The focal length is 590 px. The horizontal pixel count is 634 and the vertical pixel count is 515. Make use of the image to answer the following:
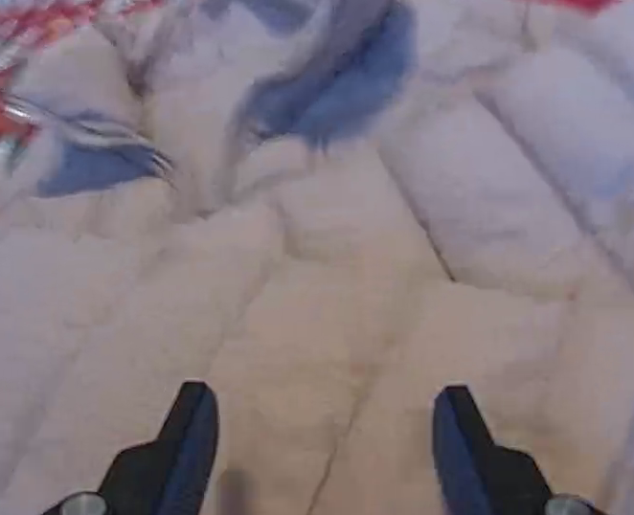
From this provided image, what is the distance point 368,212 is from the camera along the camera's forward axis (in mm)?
208

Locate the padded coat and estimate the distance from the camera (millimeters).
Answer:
(297, 284), 186 millimeters

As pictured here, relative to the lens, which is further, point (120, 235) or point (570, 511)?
point (120, 235)

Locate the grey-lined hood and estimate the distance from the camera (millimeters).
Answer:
(324, 6), 246 millimeters

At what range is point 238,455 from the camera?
14.5 cm

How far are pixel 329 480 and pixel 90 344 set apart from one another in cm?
10.3

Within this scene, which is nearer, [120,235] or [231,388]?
[231,388]

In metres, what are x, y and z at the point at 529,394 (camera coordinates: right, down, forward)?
(0.050, 0.033, 0.131)

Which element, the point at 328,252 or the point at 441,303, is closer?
the point at 441,303

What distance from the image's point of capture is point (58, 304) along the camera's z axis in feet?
0.694

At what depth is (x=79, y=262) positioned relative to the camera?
0.745ft

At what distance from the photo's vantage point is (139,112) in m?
0.311

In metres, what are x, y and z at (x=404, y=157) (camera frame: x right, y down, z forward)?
(0.034, -0.038, 0.222)

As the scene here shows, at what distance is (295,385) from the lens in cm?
15.7

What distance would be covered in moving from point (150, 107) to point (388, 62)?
14.0cm

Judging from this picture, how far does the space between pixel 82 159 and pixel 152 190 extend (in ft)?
0.217

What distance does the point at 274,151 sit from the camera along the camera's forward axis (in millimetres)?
264

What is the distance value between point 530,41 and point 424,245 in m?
0.134

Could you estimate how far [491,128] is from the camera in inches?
8.25
